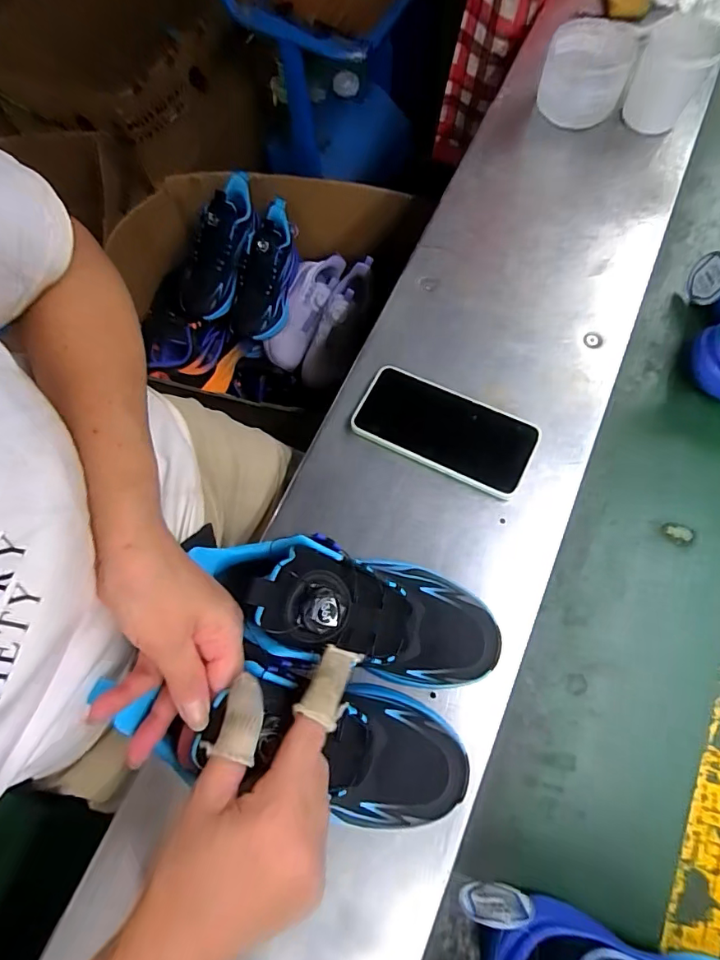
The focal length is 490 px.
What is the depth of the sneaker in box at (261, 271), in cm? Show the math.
Edge pixels: (283, 200), (249, 341)
Real size parallel to the image plane ≈ 25.3 cm
Size in the image = √((283 − 249)² + (341 − 200)²) = 145 px
Distance from the camera = focal length × real size ÷ size in the image = 490 × 25.3 ÷ 145 = 85.5 cm
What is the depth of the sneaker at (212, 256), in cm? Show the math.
Edge pixels: (241, 173), (197, 321)
Real size parallel to the image plane ≈ 25.4 cm
Size in the image = √((241 − 197)² + (321 − 173)²) = 154 px
Distance from the camera = focal length × real size ÷ size in the image = 490 × 25.4 ÷ 154 = 80.8 cm
